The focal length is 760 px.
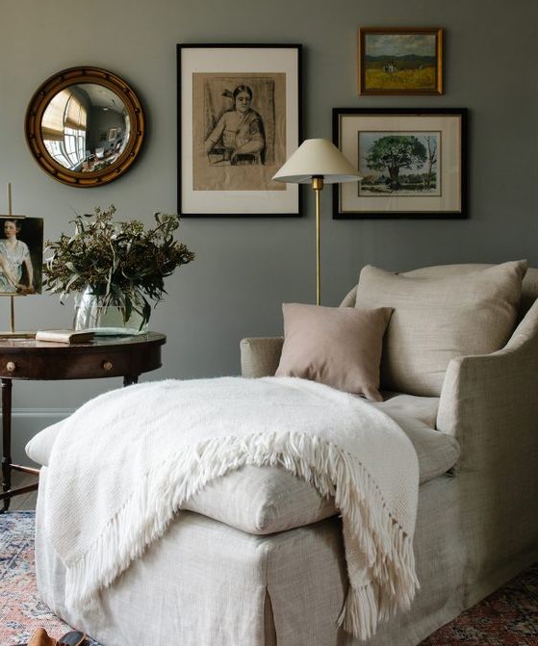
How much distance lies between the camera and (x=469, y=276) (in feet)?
8.61

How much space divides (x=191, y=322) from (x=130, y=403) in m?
1.56

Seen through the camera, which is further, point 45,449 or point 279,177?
point 279,177

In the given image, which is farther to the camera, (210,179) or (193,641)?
(210,179)

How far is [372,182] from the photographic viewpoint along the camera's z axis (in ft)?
11.5

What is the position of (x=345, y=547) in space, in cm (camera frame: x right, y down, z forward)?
(16, 48, 162)

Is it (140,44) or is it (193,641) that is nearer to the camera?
(193,641)

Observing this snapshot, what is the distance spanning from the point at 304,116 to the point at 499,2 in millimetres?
1039

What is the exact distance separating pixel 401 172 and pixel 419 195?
0.44 ft

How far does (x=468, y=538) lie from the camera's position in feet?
6.87

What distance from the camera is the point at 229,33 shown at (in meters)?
3.45

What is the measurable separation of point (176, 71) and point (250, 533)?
250 cm

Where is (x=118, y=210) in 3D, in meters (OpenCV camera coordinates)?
(-0.70, -0.52, 3.48)

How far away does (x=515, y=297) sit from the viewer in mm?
2538

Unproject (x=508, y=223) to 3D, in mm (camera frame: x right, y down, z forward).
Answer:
(1113, -461, 3544)

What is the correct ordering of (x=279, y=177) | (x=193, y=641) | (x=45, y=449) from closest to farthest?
1. (x=193, y=641)
2. (x=45, y=449)
3. (x=279, y=177)

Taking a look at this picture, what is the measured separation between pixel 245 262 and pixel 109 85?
1.02 meters

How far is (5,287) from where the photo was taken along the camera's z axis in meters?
2.69

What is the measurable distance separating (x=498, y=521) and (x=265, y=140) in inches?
78.7

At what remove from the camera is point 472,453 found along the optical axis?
2130mm

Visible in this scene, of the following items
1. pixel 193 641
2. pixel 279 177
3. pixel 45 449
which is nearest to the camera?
pixel 193 641

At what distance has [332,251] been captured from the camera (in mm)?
3522

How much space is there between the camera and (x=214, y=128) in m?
3.44
